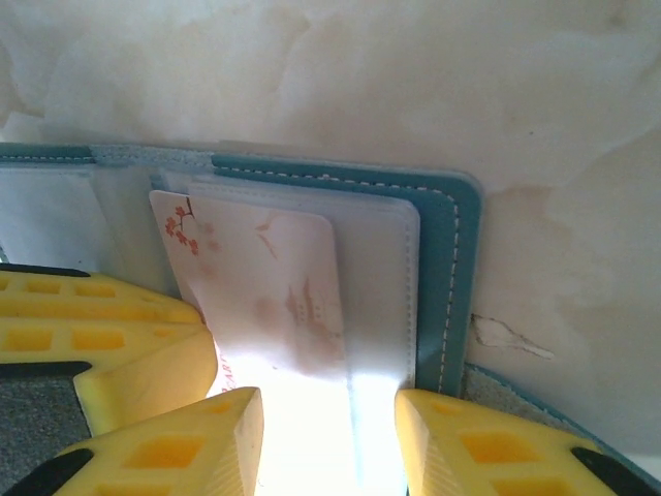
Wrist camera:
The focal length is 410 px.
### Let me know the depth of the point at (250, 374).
about 5 in

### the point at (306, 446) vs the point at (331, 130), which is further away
the point at (306, 446)

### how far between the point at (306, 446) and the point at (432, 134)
about 4 in

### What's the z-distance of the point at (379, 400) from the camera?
about 4 in

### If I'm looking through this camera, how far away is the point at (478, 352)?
about 3 in

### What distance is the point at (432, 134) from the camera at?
about 3 in

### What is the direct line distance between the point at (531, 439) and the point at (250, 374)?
about 3 in

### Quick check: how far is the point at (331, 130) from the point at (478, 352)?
about 2 in

